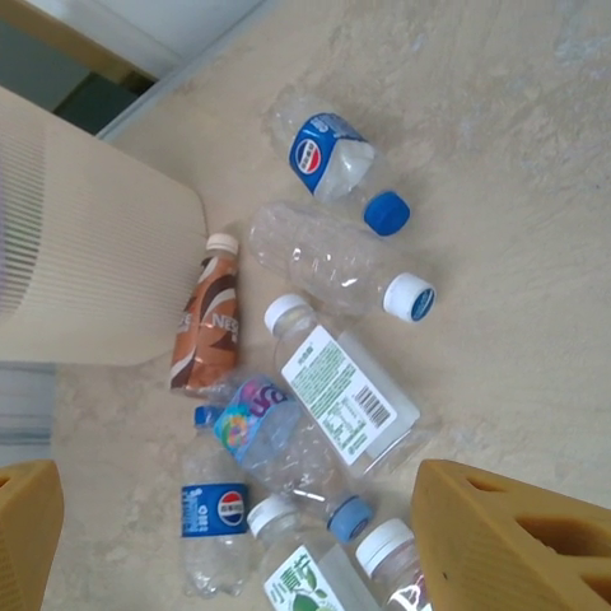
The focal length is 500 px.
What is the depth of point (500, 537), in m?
0.06
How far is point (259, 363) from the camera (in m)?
0.48
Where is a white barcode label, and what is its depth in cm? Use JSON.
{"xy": [336, 393], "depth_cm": 36.4}
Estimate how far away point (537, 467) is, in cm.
29.9
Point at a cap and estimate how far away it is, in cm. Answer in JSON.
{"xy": [410, 295], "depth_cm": 33.3}
